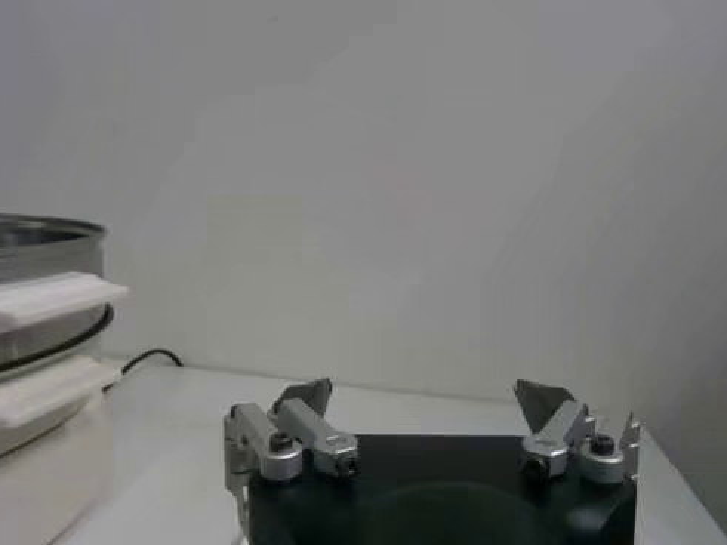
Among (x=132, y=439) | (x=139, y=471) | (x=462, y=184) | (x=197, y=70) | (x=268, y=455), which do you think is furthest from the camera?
(x=197, y=70)

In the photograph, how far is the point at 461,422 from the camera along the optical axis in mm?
563

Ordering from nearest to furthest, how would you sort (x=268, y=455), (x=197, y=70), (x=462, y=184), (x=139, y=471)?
(x=268, y=455) → (x=139, y=471) → (x=462, y=184) → (x=197, y=70)

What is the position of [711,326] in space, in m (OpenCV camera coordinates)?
(0.407, 0.063, 0.532)

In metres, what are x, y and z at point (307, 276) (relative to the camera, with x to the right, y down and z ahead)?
(-0.072, 0.005, 0.644)

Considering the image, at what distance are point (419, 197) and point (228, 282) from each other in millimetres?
285

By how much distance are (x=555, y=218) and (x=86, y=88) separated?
0.641 metres

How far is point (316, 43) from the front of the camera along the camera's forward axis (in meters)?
0.594

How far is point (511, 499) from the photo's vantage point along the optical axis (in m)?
0.132

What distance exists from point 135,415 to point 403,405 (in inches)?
12.18

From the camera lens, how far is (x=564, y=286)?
22.26 inches

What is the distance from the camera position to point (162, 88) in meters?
0.655

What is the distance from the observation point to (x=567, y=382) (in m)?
0.585

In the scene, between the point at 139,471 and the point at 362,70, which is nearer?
the point at 139,471

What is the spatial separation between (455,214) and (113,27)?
20.10 inches

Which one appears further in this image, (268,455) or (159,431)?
(159,431)

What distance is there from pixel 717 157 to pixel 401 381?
454 millimetres

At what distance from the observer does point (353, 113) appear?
1.952 feet

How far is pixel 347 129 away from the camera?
1.969 feet

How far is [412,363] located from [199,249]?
32.7 cm

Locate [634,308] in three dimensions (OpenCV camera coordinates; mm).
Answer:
(322, 43, 550)

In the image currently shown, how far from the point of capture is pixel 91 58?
0.675 m
